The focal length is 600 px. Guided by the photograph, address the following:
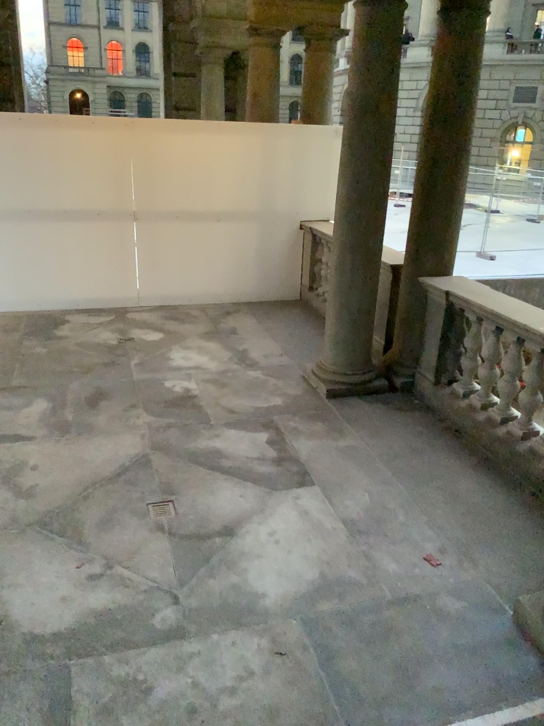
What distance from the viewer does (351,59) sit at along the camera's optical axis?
426 centimetres

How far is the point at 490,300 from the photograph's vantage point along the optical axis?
4.27m

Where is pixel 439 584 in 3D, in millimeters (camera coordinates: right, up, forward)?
(834, -1135, 2980)

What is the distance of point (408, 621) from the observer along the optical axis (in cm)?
276

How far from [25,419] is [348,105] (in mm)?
3297

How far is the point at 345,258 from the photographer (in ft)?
15.5

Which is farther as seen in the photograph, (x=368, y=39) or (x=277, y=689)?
(x=368, y=39)

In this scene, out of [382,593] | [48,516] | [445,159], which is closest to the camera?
[382,593]

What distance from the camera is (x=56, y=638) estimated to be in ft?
8.46

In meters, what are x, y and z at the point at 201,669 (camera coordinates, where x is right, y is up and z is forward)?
(-0.29, -1.29, 2.46)

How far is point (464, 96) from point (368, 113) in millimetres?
767

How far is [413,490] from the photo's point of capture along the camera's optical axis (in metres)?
3.76

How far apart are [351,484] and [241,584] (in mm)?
1128

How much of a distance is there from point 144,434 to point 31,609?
1693 mm

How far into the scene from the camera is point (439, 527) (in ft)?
11.2

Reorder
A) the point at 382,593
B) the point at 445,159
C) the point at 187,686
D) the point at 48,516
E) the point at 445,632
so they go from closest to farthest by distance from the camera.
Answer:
the point at 187,686 < the point at 445,632 < the point at 382,593 < the point at 48,516 < the point at 445,159

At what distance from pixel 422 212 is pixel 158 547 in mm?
3355

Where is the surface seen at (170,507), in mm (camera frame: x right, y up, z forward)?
(-590, -891, 3512)

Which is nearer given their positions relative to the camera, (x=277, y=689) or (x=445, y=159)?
(x=277, y=689)

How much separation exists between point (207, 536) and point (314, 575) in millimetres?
640

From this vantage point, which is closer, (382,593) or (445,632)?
(445,632)

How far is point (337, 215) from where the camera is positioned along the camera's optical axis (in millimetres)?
4660

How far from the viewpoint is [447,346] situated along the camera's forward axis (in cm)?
483
